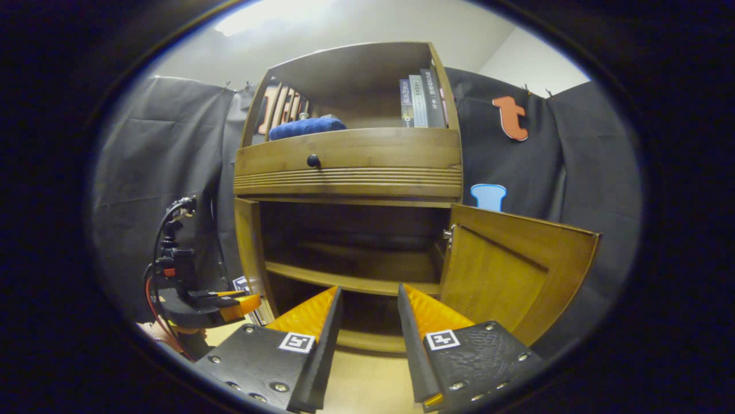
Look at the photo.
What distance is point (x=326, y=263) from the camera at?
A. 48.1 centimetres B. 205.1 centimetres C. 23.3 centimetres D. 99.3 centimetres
A
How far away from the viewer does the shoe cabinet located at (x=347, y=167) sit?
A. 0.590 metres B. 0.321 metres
B
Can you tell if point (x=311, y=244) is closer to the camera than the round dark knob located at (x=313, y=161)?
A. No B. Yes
A
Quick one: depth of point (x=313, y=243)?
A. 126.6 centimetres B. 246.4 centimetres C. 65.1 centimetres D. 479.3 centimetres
C
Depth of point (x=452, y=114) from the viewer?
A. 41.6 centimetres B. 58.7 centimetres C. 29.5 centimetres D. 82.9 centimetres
C
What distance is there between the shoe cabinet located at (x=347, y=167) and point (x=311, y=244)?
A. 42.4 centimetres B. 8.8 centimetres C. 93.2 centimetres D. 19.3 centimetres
A
